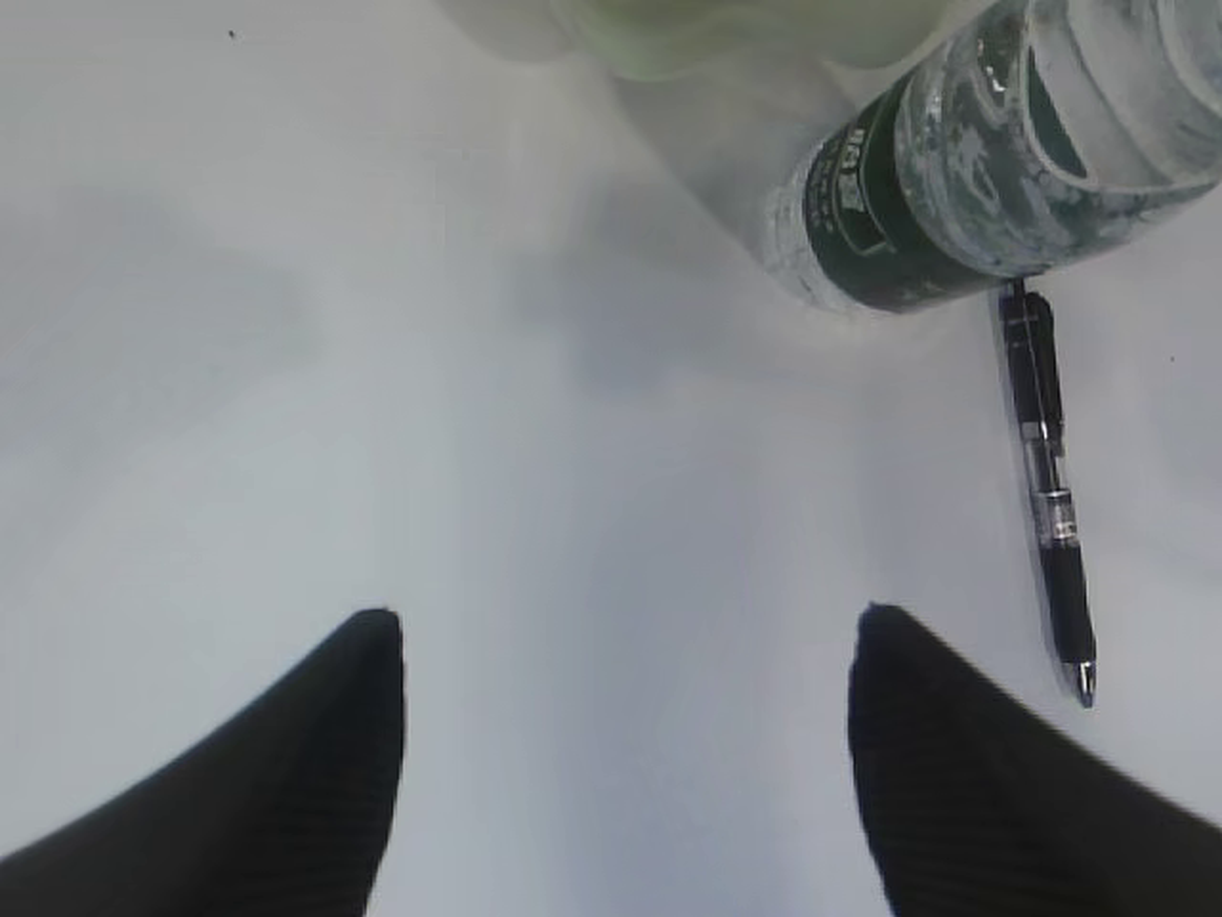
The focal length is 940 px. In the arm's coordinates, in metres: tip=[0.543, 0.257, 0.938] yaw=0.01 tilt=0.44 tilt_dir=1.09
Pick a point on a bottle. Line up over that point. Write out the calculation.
Bottle: pixel (993, 172)
Where the gripper would land: (501, 543)
Error right in the image ≈ 0.084 m
Error up in the image ≈ 0.083 m
Image right, in the arm's axes = (cos(yaw), sin(yaw)) = (cos(0.01), sin(0.01)) = (1.000, 0.010)
Image up, in the arm's axes = (-sin(yaw), cos(yaw)) = (-0.010, 1.000)
Move = error right × image right + error up × image up = 0.084 × (1.000, 0.010) + 0.083 × (-0.010, 1.000) = (0.083, 0.084) m
Goal = tip + move = (0.543, 0.257) + (0.083, 0.084) = (0.626, 0.341) m
Distance to move = √(0.083² + 0.084²) = 0.118 m
Lined up already (within 0.02 m)? 0.118 ≥ 0.02, so no
